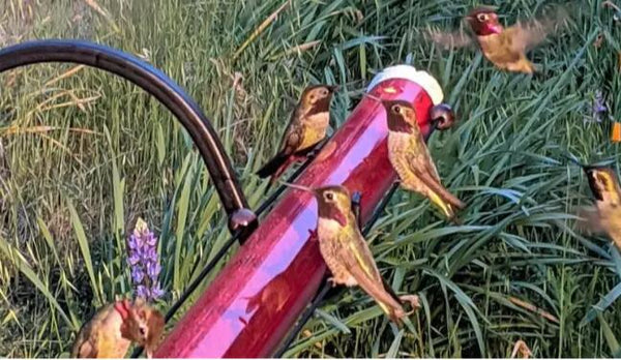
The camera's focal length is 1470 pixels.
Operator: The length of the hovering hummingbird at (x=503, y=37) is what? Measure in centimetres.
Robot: 9.8 centimeters.
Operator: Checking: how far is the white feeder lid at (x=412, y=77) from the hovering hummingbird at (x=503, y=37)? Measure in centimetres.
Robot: 7.3 centimeters.
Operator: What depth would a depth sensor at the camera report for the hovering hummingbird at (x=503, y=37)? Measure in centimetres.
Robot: 104.2 centimeters.
